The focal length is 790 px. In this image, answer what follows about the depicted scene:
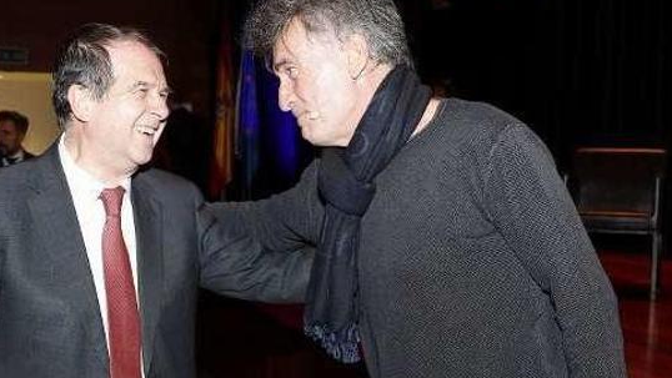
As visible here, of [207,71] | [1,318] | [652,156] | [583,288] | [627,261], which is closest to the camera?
[583,288]

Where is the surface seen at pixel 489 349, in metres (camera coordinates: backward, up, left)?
(-1.35, -0.27, -0.26)

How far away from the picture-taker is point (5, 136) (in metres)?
5.81

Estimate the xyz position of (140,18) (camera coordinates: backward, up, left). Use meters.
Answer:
(-9.78, 2.14, 2.45)

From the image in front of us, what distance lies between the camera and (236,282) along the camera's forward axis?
6.21ft

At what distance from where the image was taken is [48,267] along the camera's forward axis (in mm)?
1512

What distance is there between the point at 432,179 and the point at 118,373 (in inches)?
29.4

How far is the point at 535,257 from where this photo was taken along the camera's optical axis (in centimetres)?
128

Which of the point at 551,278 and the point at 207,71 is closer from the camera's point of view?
the point at 551,278

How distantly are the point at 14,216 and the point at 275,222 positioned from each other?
61 centimetres

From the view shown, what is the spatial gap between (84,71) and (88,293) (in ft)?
1.46

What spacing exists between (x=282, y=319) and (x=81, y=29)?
2789 millimetres

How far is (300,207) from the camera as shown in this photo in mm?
1830

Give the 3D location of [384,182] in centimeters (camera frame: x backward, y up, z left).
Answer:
(-141, 1, -9)

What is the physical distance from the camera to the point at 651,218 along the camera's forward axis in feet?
16.3

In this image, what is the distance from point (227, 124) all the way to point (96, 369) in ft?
24.9

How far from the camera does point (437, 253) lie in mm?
1340

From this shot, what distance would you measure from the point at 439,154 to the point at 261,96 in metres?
7.44

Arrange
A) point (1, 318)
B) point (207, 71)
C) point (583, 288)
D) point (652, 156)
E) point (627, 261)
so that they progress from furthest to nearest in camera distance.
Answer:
point (207, 71) > point (627, 261) > point (652, 156) > point (1, 318) > point (583, 288)

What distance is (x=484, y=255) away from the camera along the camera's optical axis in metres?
1.33

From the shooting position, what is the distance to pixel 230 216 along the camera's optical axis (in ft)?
6.41

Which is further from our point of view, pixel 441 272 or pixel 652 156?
pixel 652 156

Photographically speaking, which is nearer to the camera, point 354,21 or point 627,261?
point 354,21
